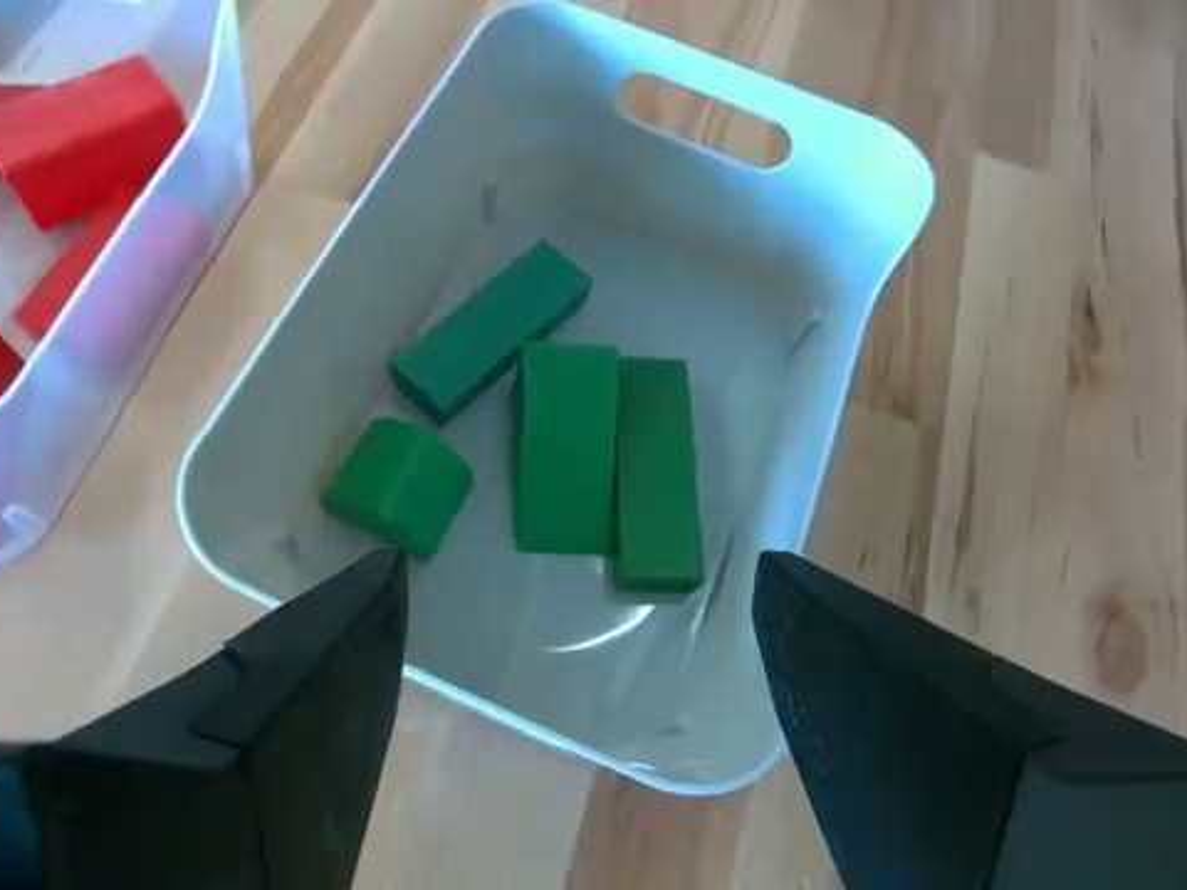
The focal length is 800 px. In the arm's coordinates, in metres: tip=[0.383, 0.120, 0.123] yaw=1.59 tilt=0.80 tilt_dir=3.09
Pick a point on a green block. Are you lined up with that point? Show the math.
Green block: pixel (525, 300)
Where the gripper would land, going straight down: (525, 723)
Offset right in the image ≈ -0.001 m
Offset up in the image ≈ 0.135 m
Image right, in the arm's axes = (cos(yaw), sin(yaw)) = (cos(1.59), sin(1.59)) = (-0.019, 1.000)
Image up, in the arm's axes = (-sin(yaw), cos(yaw)) = (-1.000, -0.019)
Move = offset right × image right + offset up × image up = -0.001 × (-0.019, 1.000) + 0.135 × (-1.000, -0.019) = (-0.135, -0.004) m
Target = tip + move = (0.383, 0.120) + (-0.135, -0.004) = (0.248, 0.116) m
Length of the move = √((-0.135)² + (-0.004)²) = 0.135 m
Lined up (within 0.02 m)? 0.135 ≥ 0.02, so no
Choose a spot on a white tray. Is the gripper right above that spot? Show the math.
White tray: pixel (740, 255)
Where the gripper would land, going straight down: (525, 723)
Offset right in the image ≈ 0.077 m
Offset up in the image ≈ 0.161 m
Image right, in the arm's axes = (cos(yaw), sin(yaw)) = (cos(1.59), sin(1.59)) = (-0.019, 1.000)
Image up, in the arm's axes = (-sin(yaw), cos(yaw)) = (-1.000, -0.019)
Move = offset right × image right + offset up × image up = 0.077 × (-0.019, 1.000) + 0.161 × (-1.000, -0.019) = (-0.162, 0.074) m
Target = tip + move = (0.383, 0.120) + (-0.162, 0.074) = (0.221, 0.194) m
Length of the move = √((-0.162)² + 0.074²) = 0.178 m
Lined up (within 0.02 m)? 0.178 ≥ 0.02, so no
